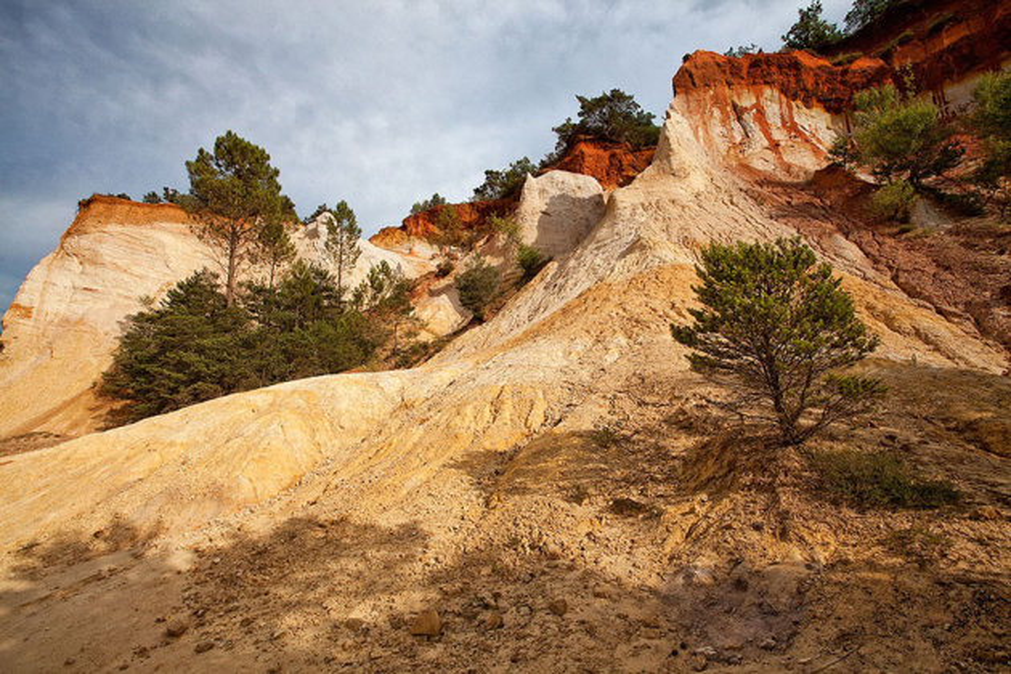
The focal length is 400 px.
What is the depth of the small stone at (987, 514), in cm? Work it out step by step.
Endpoints: (968, 514), (1004, 514)
True size ≈ 36.7 cm
Size in the image = 1004 - 968 = 36 px
Distance from the camera = focal length · true size / size in the image = 400 · 36.7 / 36 = 407.8 cm
